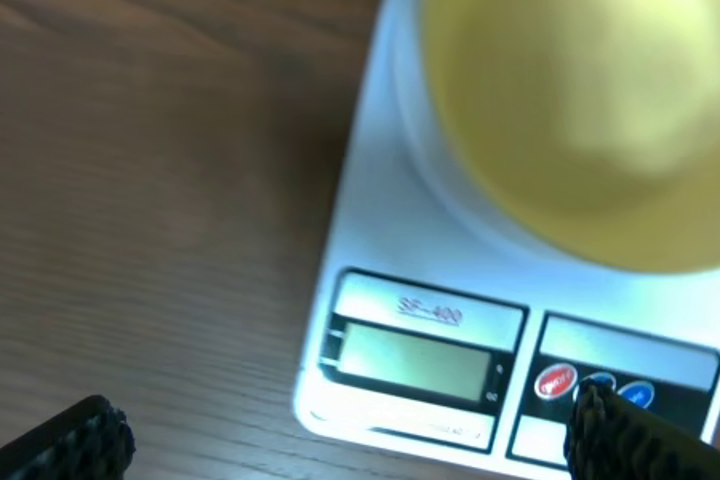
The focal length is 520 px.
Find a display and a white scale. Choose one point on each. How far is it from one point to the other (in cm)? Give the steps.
Display: pixel (392, 357), depth ≈ 18.2 cm
White scale: pixel (466, 322), depth ≈ 18.2 cm
Gap across the image ≈ 2.8 cm
Depth gap = 18.2 − 18.2 = 0.0 cm
Straight-line distance = √(gap across the image² + depth gap²) = √(2.8² + 0.0²) = 2.8 cm
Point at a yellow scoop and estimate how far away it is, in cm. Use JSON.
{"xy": [640, 72], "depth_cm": 16.7}
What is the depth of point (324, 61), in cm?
20.2
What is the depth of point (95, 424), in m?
0.086
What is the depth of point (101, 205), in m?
0.197
